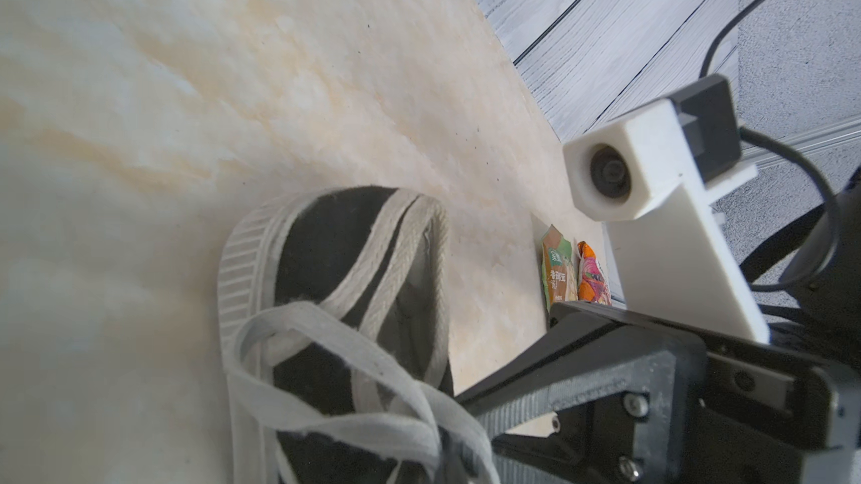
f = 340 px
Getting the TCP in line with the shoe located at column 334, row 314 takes 3 centimetres left and 3 centimetres up.
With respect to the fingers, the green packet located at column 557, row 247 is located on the right.
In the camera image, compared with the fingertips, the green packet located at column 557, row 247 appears higher.
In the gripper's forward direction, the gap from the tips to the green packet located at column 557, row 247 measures 34 centimetres.
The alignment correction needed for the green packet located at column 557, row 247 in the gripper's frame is 18 centimetres right and 9 centimetres down.
